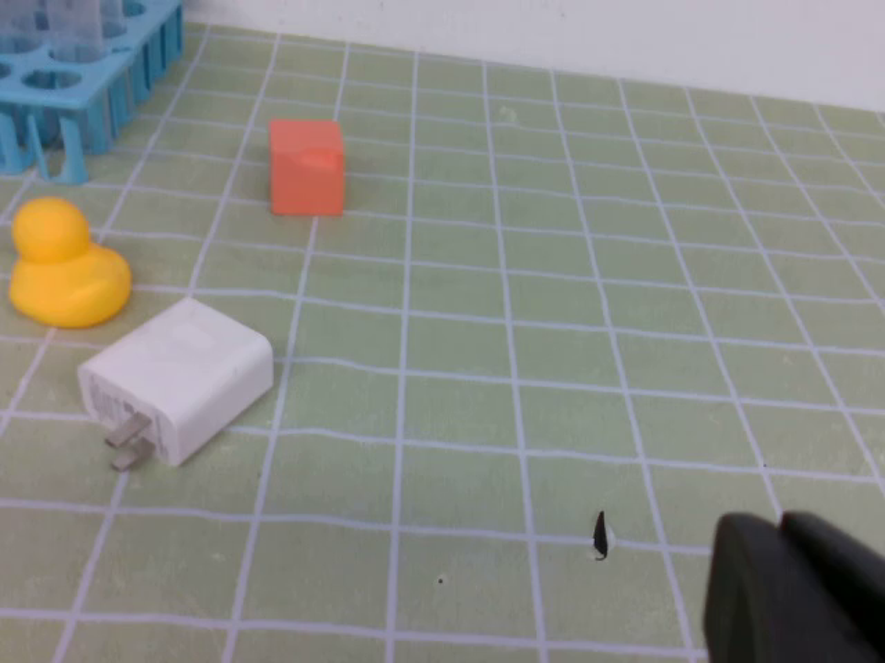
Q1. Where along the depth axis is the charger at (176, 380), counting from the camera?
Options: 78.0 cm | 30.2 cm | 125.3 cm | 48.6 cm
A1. 30.2 cm

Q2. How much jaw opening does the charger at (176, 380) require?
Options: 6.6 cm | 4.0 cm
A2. 6.6 cm

